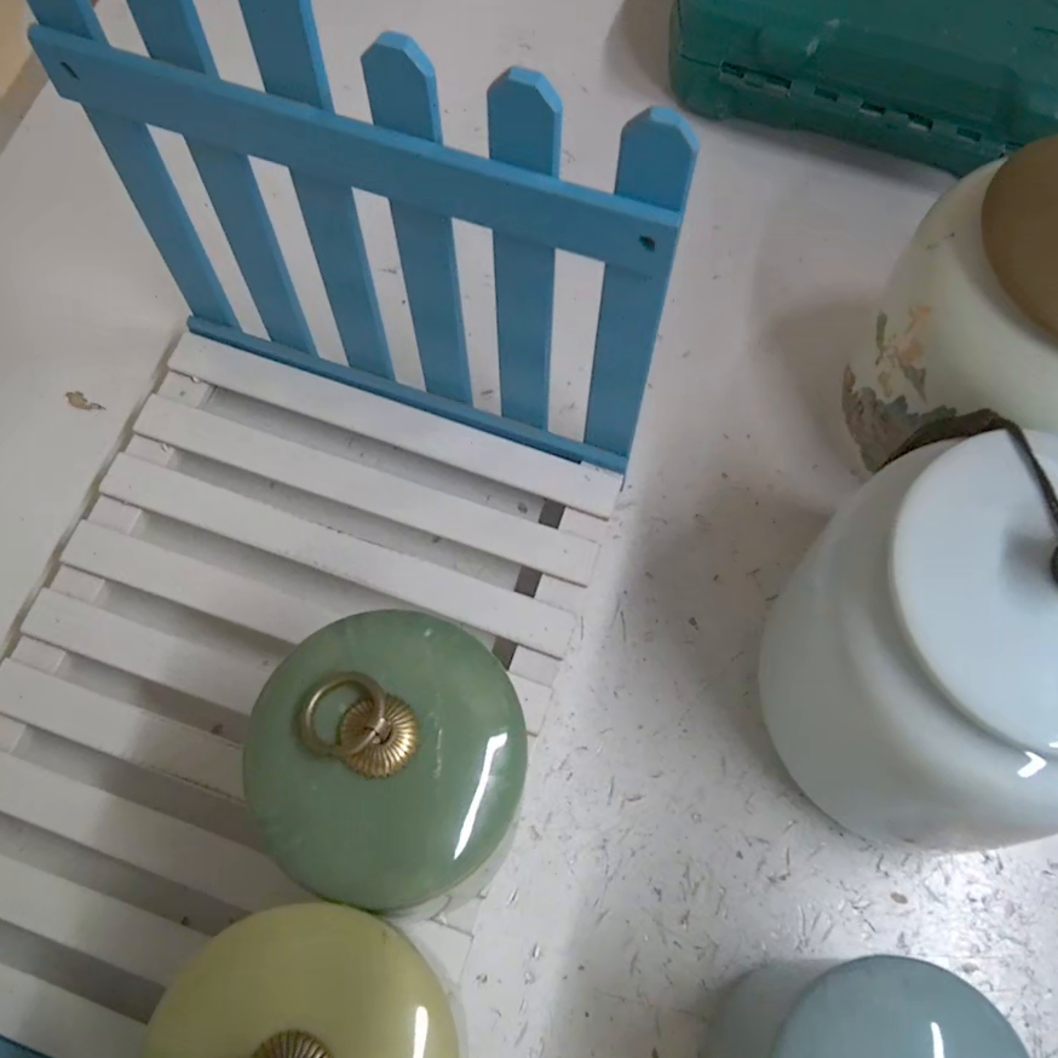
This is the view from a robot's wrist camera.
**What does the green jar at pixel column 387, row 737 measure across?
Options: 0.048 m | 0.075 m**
0.075 m

